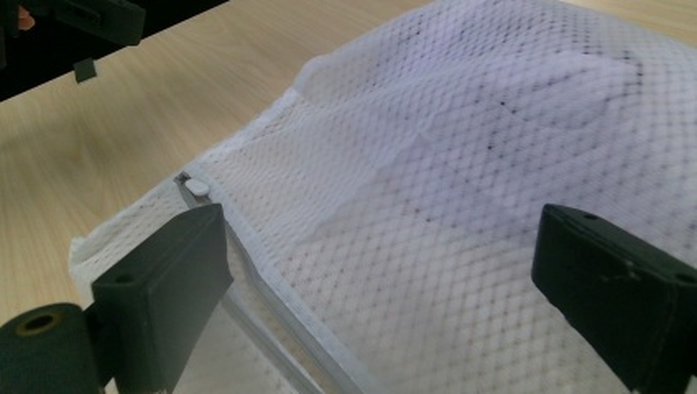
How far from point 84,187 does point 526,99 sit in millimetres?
305

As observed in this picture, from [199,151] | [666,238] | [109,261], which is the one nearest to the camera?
[666,238]

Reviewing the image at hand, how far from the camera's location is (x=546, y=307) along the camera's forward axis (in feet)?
0.488

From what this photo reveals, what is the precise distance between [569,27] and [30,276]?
0.356 metres

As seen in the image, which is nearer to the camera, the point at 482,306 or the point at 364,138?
the point at 482,306

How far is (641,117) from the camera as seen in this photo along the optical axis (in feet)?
0.502

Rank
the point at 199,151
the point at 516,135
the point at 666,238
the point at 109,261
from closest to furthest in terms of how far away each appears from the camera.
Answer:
the point at 666,238, the point at 516,135, the point at 109,261, the point at 199,151

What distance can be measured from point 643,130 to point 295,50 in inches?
11.34

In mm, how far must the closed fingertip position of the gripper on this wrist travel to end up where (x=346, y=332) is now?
73

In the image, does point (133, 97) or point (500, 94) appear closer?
point (500, 94)

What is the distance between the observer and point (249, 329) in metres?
0.170

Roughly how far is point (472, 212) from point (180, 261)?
141 mm

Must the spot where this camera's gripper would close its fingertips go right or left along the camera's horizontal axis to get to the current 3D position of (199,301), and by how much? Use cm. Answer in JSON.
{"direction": "left", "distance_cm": 4.2}

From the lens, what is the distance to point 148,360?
2.42 inches

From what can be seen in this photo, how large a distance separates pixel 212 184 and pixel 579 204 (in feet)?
0.706

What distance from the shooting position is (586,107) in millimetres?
165

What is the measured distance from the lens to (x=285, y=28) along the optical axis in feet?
1.232

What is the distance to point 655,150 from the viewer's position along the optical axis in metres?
0.146

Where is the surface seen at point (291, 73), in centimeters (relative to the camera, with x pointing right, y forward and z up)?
(-5.1, 32.4, 11.2)

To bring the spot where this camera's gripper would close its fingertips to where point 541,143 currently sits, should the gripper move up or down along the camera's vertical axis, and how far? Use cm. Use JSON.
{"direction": "up", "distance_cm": 3.2}

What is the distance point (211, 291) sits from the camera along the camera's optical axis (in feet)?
0.278

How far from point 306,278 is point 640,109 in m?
0.169

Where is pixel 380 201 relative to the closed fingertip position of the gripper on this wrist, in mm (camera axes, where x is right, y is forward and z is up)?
(9, 84, 4)

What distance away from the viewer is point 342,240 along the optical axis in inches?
7.28

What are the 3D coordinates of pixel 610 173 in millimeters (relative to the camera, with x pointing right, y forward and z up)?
(115, 155, 10)

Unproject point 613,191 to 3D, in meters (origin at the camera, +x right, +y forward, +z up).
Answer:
(0.113, 0.151, 0.002)
